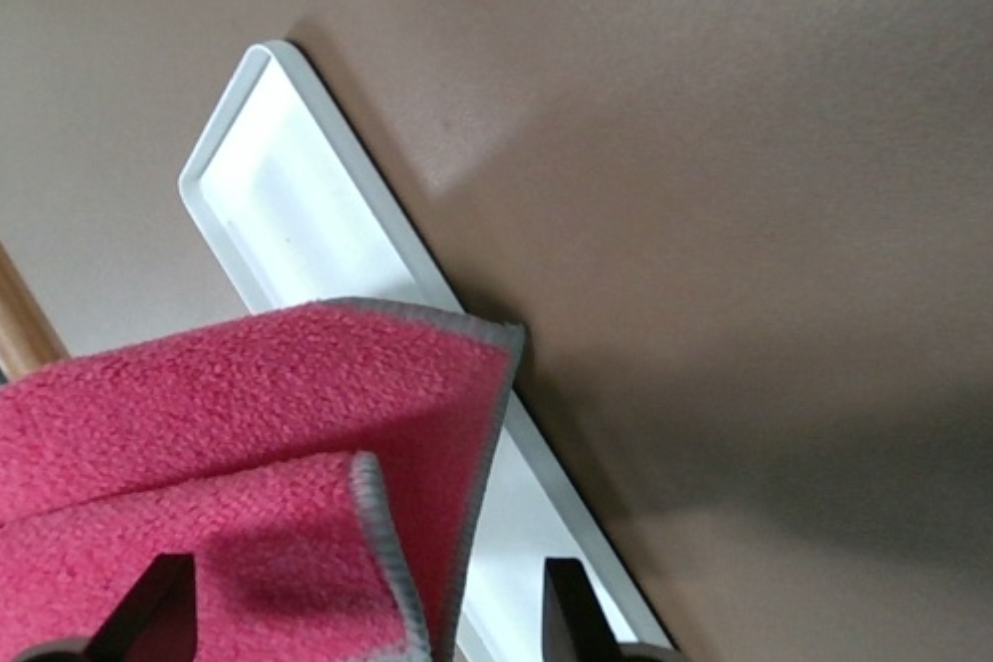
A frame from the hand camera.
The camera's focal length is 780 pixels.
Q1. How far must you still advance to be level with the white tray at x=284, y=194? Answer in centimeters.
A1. To be level with the white tray at x=284, y=194, the gripper must still advance 9.9 centimeters.

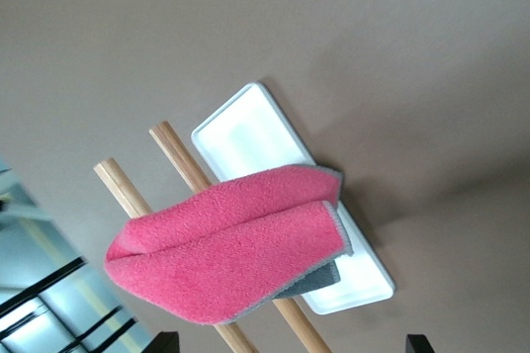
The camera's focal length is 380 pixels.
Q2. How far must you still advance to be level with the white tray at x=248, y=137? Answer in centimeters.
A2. To be level with the white tray at x=248, y=137, the gripper must still advance 20.6 centimeters.

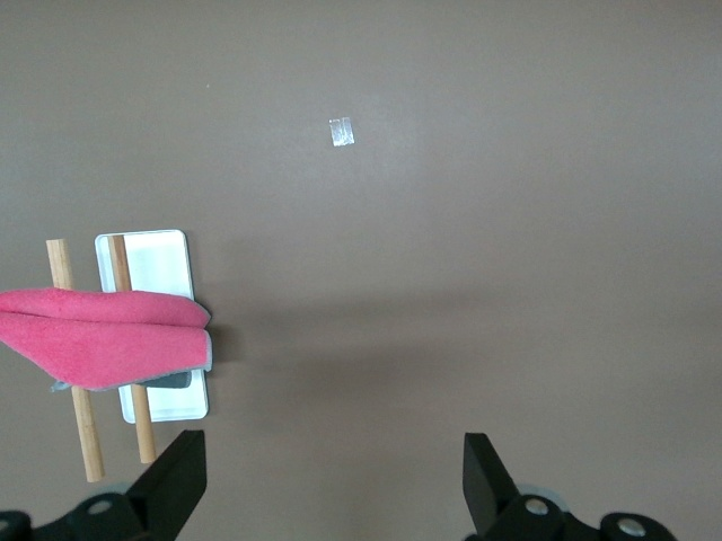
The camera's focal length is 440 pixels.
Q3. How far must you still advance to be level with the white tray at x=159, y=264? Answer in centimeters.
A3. To be level with the white tray at x=159, y=264, the gripper must still advance 36.4 centimeters.

